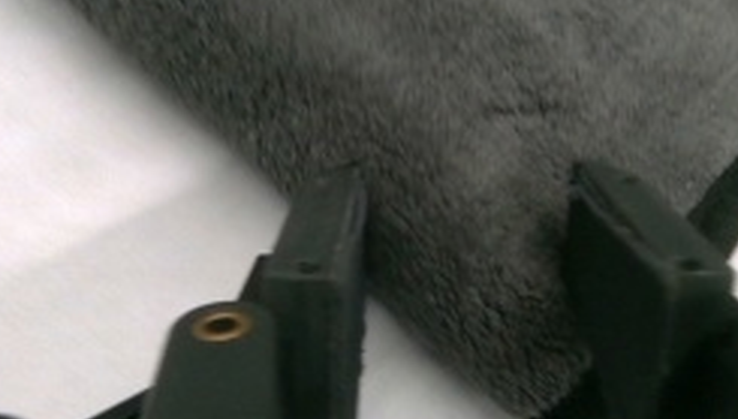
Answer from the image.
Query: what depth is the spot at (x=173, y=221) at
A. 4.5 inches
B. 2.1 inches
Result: A. 4.5 inches
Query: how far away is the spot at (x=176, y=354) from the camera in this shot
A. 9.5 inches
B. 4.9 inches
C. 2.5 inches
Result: C. 2.5 inches
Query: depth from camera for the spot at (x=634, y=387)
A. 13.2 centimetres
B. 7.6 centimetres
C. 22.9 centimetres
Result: B. 7.6 centimetres
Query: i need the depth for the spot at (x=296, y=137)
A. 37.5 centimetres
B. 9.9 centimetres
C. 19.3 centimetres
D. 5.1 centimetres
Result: B. 9.9 centimetres
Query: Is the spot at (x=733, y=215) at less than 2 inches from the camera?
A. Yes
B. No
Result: B. No
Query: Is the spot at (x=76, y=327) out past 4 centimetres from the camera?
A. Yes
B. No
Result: A. Yes
